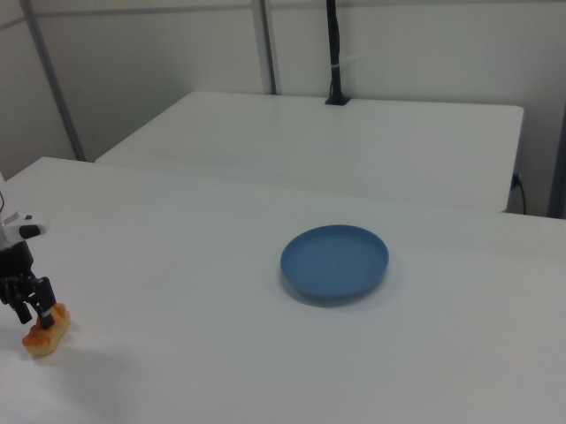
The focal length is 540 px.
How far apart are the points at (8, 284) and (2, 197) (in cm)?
17.2
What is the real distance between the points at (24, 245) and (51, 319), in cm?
15.0
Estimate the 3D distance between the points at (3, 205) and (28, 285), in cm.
15.2
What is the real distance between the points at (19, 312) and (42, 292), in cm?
11.2
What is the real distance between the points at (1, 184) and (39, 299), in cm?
21.3
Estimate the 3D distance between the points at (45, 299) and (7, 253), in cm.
11.6
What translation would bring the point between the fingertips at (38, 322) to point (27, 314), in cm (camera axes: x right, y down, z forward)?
-2.8, -1.2, 1.5
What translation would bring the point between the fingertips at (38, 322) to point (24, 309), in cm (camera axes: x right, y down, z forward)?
-3.1, -2.4, 0.9
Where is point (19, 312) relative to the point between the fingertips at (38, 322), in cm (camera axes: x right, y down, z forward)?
-3.6, -2.0, 0.1
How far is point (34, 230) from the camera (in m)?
0.941
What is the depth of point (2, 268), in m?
0.940
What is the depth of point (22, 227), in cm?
93.2
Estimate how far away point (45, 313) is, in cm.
99.3
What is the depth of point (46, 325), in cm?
100.3
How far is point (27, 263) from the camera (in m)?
0.969
